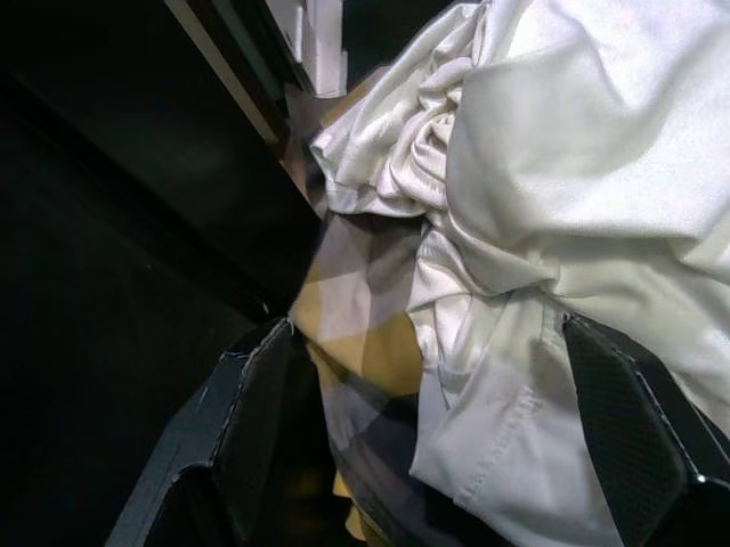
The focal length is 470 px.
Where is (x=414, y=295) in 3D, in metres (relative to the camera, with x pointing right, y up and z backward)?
(0.018, -0.010, -0.187)

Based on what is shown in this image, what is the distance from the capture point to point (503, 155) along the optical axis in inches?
4.82

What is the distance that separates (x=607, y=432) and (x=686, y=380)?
0.049 metres

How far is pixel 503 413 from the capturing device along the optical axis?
0.152 m

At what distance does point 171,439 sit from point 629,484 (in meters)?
0.077

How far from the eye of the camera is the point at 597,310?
131 millimetres

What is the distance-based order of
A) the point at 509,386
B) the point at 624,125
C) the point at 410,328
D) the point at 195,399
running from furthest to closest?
1. the point at 410,328
2. the point at 509,386
3. the point at 624,125
4. the point at 195,399

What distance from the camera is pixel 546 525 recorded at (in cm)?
13.6

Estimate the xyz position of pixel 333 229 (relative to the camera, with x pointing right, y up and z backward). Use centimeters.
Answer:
(-1.9, 2.3, -25.2)

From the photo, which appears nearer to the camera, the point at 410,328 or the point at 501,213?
the point at 501,213

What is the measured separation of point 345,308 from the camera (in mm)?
235

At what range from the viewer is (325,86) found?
38.87 inches

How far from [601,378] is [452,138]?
0.262 feet

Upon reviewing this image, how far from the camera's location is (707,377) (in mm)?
117

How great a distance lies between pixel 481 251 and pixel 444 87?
7.2 centimetres

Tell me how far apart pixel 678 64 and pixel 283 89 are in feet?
3.029

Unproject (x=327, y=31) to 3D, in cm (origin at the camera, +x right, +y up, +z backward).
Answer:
(-9.2, 54.2, -104.8)

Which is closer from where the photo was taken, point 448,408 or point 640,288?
point 640,288

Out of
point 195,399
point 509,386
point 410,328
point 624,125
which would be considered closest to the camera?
point 195,399

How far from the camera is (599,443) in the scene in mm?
93

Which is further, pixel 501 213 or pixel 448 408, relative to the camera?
pixel 448 408

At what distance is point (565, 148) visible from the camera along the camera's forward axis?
0.117 meters

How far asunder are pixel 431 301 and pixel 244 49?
81.8cm
